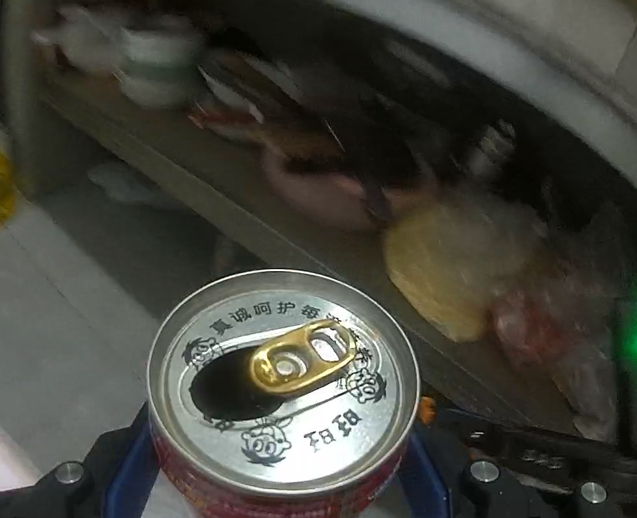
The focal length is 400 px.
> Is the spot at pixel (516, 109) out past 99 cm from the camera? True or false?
False
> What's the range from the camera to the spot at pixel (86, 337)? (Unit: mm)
679
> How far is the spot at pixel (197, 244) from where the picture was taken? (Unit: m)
0.967
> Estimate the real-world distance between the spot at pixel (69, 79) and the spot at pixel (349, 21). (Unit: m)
0.606
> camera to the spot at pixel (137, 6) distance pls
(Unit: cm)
76.1
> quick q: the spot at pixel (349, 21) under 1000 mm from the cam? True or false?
True
